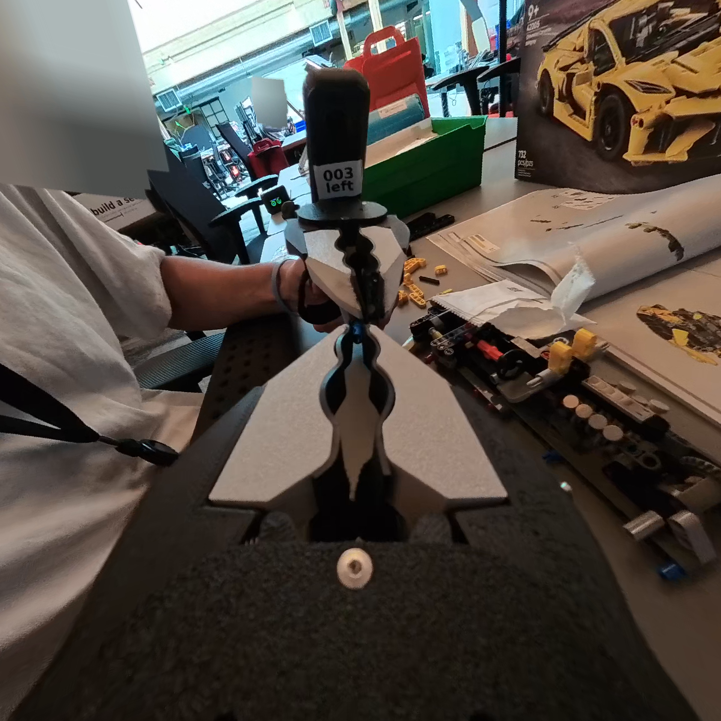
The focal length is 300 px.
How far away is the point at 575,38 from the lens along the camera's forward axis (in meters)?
0.359

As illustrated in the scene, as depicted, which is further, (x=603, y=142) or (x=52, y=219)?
(x=603, y=142)

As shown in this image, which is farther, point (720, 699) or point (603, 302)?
point (603, 302)

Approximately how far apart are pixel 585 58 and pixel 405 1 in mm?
6883

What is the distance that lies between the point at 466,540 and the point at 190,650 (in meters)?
0.047

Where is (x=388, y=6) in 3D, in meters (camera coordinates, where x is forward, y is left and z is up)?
(4.776, -0.436, 5.582)

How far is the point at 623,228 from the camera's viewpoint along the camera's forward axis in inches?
10.19

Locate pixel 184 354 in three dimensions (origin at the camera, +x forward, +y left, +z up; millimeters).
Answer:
(475, 276, 9)

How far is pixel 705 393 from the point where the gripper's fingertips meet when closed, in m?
0.216

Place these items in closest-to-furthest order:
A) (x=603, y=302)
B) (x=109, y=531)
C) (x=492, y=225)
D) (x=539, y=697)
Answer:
(x=539, y=697)
(x=109, y=531)
(x=603, y=302)
(x=492, y=225)

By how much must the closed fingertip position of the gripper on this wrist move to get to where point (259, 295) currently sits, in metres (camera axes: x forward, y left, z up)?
(0.217, 0.123, 0.064)

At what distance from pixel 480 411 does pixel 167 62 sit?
7.038 metres

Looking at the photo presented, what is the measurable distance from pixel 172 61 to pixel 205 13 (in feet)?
2.654

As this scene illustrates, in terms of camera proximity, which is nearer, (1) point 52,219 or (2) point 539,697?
(2) point 539,697

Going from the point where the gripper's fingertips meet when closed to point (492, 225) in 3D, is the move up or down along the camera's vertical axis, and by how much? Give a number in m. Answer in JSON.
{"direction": "up", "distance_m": 0.177}

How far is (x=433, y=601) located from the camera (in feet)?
0.150

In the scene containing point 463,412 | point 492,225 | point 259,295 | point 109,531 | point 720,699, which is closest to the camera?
point 463,412

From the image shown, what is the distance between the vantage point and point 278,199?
903 mm

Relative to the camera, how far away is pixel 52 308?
0.715 feet

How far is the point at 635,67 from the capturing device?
31.7 cm

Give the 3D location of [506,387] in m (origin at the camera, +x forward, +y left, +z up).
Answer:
(0.210, -0.101, -0.019)

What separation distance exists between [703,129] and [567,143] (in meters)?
0.158

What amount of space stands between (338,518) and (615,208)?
1.408 feet

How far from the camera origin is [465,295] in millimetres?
258

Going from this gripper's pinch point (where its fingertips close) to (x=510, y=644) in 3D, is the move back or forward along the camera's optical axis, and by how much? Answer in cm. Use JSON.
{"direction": "back", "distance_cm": 11.0}

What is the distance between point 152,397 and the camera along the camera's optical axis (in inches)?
13.57

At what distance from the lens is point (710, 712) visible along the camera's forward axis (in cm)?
10.9
